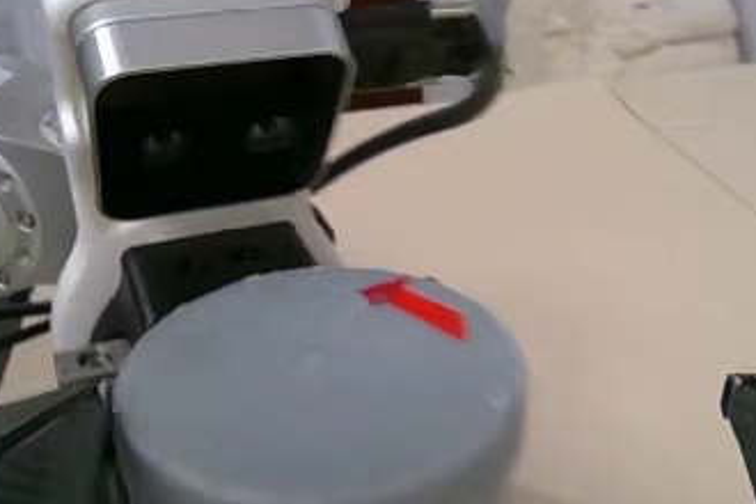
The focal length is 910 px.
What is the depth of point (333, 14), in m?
0.15
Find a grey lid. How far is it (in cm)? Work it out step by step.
Location: (305, 424)
Endpoints: (117, 415), (523, 415)
Span in the image = 523 - 117 = 406 px
Real span ~ 4.5 cm
Depth = focal length * real span / span in the image = 910 * 4.5 / 406 = 10.1 cm
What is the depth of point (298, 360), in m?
0.11
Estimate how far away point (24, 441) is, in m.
0.08
